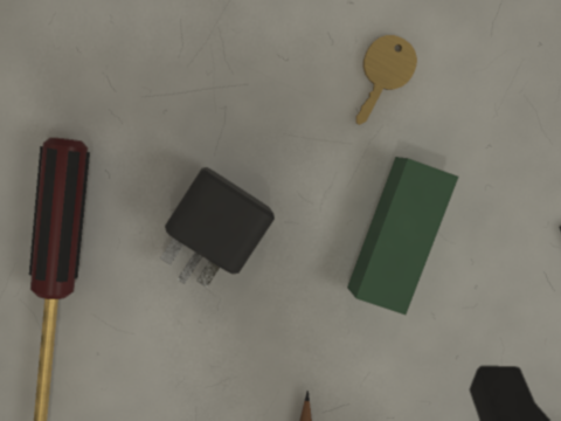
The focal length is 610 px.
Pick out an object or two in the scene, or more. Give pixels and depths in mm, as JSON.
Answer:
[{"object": "plug", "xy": [216, 226], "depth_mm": 285}, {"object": "screwdriver", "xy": [56, 242], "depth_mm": 294}, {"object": "block", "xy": [401, 234], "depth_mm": 309}, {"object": "key", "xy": [386, 69], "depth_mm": 317}]

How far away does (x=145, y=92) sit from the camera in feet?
1.019

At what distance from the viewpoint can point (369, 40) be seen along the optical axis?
12.52 inches

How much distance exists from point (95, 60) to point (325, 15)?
119 mm

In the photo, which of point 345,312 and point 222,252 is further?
point 345,312

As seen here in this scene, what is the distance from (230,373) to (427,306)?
113 mm

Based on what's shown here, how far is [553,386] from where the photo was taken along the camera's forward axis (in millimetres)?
351

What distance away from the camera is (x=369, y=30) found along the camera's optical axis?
0.318m

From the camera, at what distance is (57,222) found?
29.3 cm

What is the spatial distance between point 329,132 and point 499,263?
0.388 feet

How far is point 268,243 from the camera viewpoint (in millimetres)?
326

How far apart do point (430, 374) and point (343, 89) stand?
0.537 feet

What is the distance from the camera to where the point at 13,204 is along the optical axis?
311 mm

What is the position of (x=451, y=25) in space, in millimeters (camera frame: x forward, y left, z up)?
(321, -88, 96)

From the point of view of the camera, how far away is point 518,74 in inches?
12.90

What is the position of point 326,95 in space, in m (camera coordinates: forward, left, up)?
(0.319, -0.024, 0.060)
